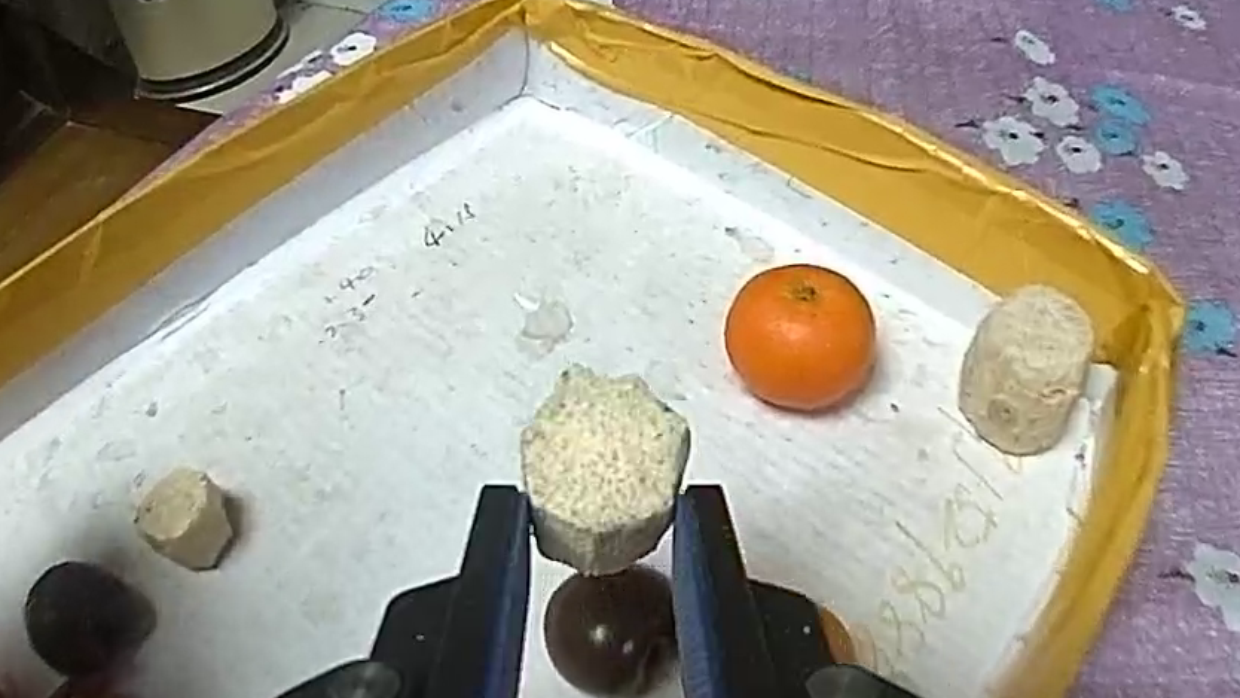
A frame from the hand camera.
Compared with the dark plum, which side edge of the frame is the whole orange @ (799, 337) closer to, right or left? right
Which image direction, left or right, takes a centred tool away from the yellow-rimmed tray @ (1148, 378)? left
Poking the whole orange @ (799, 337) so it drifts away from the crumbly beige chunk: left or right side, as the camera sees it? left
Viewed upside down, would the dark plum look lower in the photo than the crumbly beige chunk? no
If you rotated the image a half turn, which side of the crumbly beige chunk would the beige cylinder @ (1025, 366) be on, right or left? left
